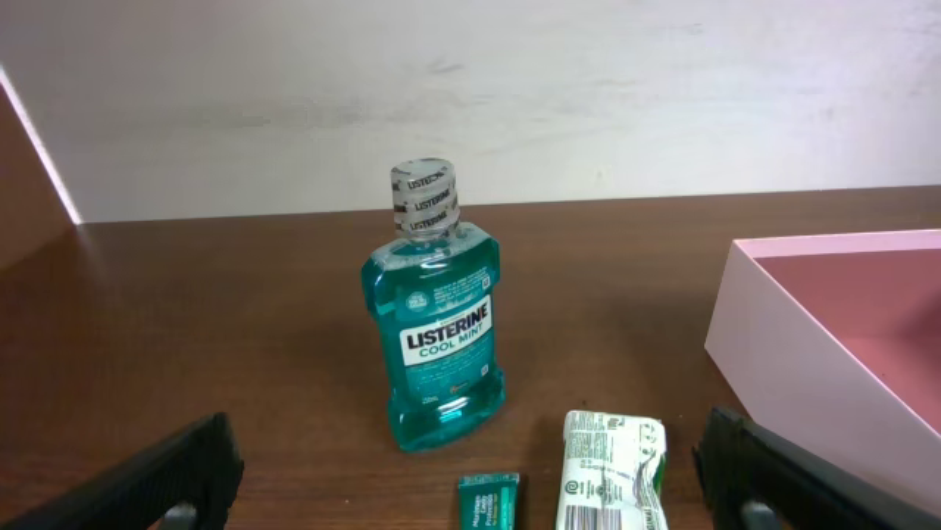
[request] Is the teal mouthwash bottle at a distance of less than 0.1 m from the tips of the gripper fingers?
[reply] No
